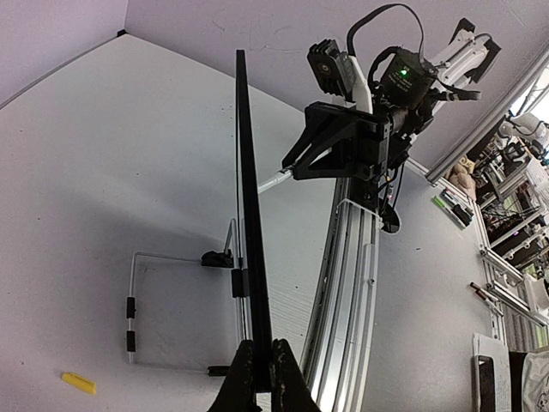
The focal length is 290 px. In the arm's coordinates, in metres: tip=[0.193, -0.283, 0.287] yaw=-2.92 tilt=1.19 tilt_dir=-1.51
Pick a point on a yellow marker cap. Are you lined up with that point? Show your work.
Yellow marker cap: at (87, 385)
Where the gripper would land if lowered vertically: (182, 386)
Error right in the image ≈ -0.116 m
Error up in the image ≈ -0.023 m
Image right, in the arm's axes = (cos(yaw), sin(yaw)) = (cos(-2.92), sin(-2.92)) = (-0.976, -0.220)
Image up, in the arm's axes = (-sin(yaw), cos(yaw)) = (0.220, -0.976)
Move = error right × image right + error up × image up = -0.116 × (-0.976, -0.220) + (-0.023) × (0.220, -0.976) = (0.108, 0.048) m
New position = tip + move = (0.193, -0.283) + (0.108, 0.048) = (0.301, -0.235) m
Length of the move = √(0.108² + 0.048²) = 0.118 m
Lined up (within 0.02 m)? 0.118 ≥ 0.02, so no
